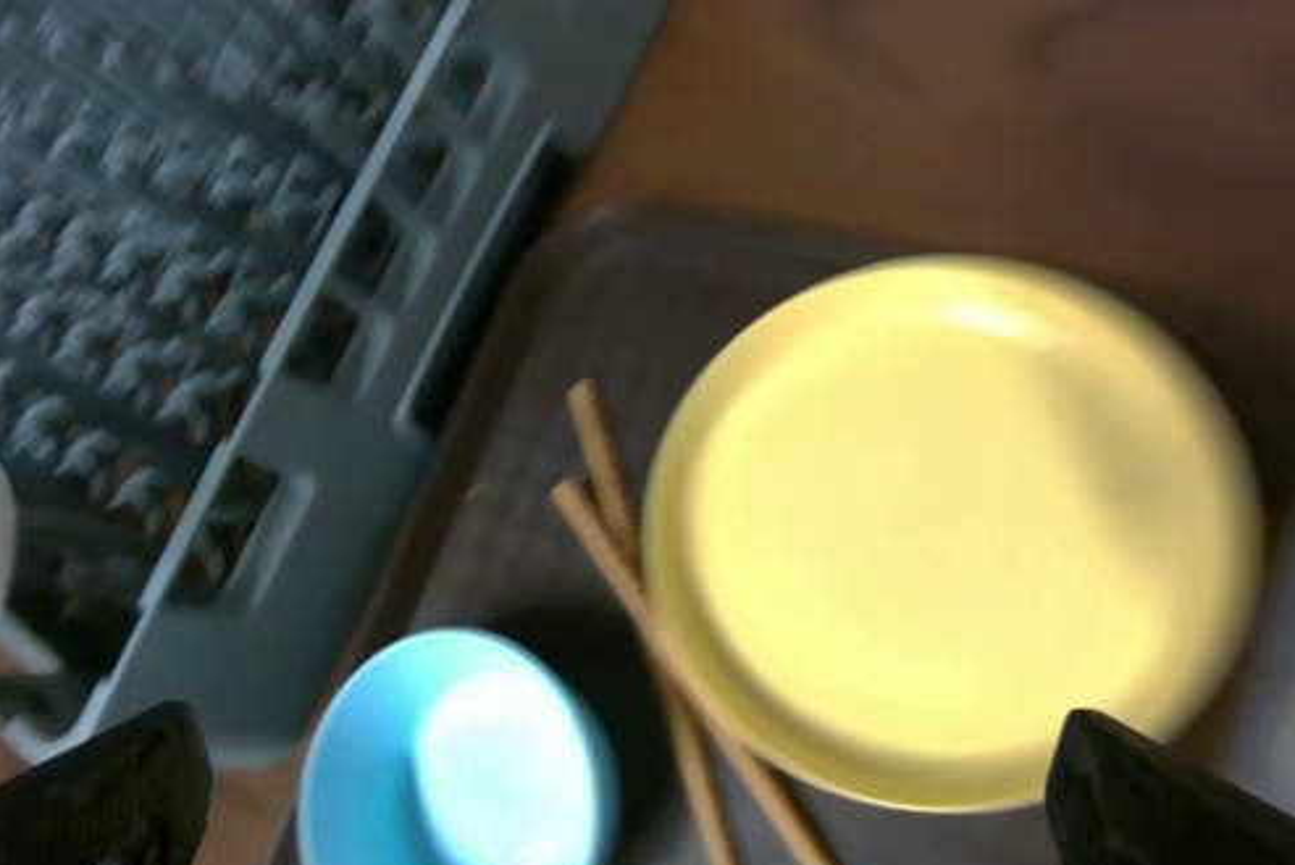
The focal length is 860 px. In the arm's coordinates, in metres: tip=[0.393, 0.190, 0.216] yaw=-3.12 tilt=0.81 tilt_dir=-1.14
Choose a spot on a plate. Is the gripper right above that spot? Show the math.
Plate: at (949, 508)
Spot straight below the gripper: (868, 753)
Error right in the picture ≈ 0.034 m
Error up in the picture ≈ 0.081 m
Picture right, in the arm's axes = (cos(yaw), sin(yaw)) = (cos(-3.12), sin(-3.12)) = (-1.000, -0.022)
Picture up, in the arm's axes = (-sin(yaw), cos(yaw)) = (0.022, -1.000)
Move = error right × picture right + error up × picture up = 0.034 × (-1.000, -0.022) + 0.081 × (0.022, -1.000) = (-0.032, -0.082) m
Goal = tip + move = (0.393, 0.190) + (-0.032, -0.082) = (0.361, 0.108) m
Distance to move = √((-0.032)² + (-0.082)²) = 0.088 m
Lined up (within 0.02 m)? 0.088 ≥ 0.02, so no
